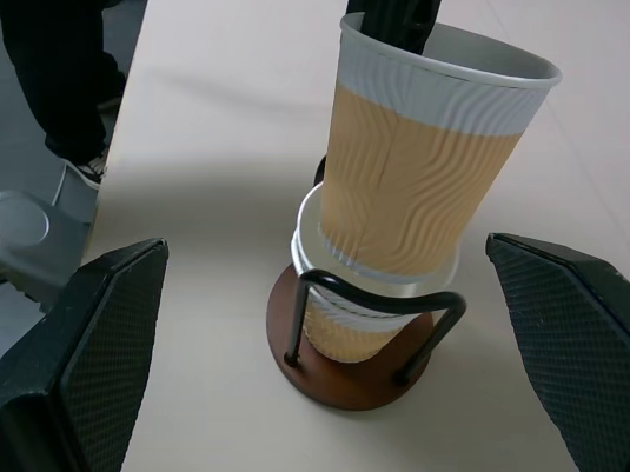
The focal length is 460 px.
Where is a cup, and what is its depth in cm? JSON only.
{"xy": [426, 127], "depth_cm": 14.5}
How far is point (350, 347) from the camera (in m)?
0.254
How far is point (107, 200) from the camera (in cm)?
36.1
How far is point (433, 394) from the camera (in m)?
0.277
